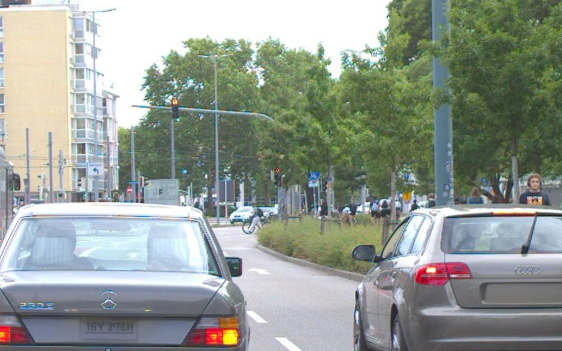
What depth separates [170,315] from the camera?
11212 millimetres

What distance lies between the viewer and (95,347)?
1122cm

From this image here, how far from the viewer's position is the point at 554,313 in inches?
574

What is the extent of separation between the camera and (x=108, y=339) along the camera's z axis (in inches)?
442

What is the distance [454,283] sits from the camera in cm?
1477

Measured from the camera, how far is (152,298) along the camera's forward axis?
11.2 m

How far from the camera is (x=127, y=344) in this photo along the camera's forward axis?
36.6 feet

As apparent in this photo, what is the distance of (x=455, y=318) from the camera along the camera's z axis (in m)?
14.7
